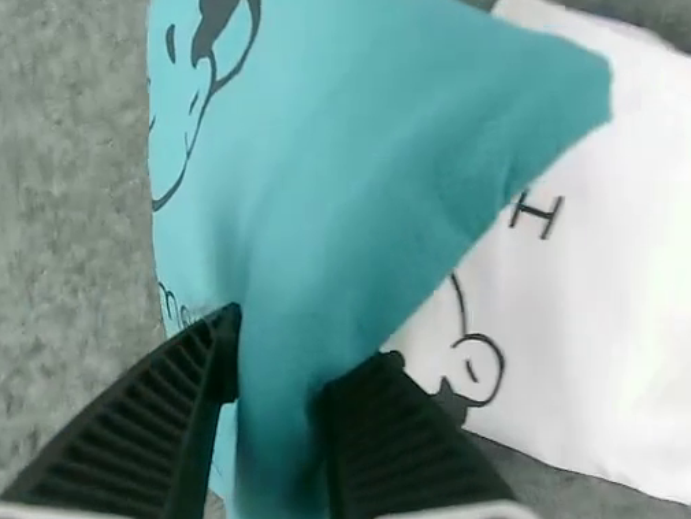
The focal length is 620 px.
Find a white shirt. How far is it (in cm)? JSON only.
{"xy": [605, 307], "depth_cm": 22.5}
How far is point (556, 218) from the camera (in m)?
0.230
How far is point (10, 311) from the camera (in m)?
0.291
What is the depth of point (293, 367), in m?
0.119
